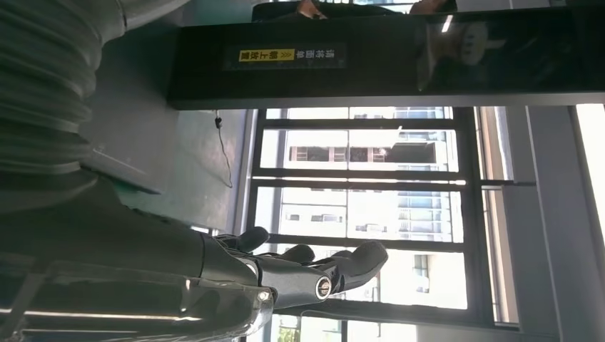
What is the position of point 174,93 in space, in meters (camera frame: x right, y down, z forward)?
(-0.212, -0.136, 0.511)

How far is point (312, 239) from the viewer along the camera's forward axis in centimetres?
278.1

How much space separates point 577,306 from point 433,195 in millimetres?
1121

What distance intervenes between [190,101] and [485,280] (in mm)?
2527

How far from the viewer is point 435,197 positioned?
2.59m

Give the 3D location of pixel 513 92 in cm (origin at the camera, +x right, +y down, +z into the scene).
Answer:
(29.9, -11.6, 42.9)

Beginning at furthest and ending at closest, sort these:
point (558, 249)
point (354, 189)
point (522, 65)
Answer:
point (354, 189), point (558, 249), point (522, 65)

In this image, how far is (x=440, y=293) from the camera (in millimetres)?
2394

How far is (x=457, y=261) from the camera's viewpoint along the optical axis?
2.41m

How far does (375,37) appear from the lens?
48.0 cm

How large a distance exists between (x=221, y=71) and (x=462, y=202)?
8.251 ft

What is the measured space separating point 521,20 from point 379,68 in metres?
0.22

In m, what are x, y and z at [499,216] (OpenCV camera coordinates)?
(1.540, 0.326, 2.367)

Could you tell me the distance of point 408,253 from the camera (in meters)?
2.54

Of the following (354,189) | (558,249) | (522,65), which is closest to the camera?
(522,65)

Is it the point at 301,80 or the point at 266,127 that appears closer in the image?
the point at 301,80

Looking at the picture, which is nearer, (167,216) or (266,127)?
(167,216)

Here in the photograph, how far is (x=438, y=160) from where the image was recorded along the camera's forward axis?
104.99 inches

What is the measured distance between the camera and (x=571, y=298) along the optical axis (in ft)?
6.17

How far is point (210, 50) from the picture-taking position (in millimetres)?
519

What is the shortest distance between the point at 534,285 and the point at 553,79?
2.26 metres

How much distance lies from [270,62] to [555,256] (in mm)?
2363

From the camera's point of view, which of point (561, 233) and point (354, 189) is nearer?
point (561, 233)
